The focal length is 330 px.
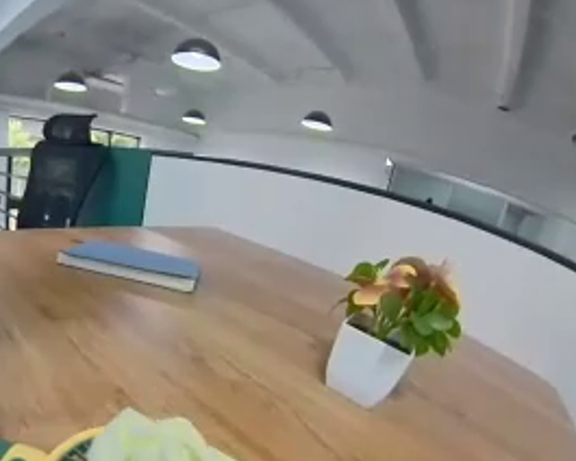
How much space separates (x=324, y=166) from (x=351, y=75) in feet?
5.230

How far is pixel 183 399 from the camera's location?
0.218 m

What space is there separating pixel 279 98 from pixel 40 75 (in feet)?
13.273

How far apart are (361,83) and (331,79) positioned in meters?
0.515

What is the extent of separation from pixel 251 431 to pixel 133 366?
0.111 m

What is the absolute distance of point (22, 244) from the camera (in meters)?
0.444

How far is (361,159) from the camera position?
5.912 metres

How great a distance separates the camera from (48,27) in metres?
3.631

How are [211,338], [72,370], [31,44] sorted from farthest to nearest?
[31,44] → [211,338] → [72,370]

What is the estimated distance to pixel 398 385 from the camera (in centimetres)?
37.9

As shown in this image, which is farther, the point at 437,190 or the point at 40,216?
the point at 437,190

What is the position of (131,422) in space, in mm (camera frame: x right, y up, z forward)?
(-46, -60, 84)

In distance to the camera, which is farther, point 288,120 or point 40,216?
point 288,120

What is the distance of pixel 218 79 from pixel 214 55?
9.432 ft

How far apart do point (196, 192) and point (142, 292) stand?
30.39 inches

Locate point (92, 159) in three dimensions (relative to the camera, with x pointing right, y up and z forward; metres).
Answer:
(-0.866, 0.378, 1.380)

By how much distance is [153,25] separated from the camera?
4234 mm

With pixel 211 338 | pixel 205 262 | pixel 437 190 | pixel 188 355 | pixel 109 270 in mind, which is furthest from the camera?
pixel 437 190

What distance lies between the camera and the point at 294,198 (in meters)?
0.971

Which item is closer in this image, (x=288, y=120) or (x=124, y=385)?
(x=124, y=385)

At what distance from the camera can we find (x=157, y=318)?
33.6 cm

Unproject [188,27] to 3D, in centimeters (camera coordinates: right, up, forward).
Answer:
(-114.7, 290.4, 441.1)

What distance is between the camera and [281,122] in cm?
627.3
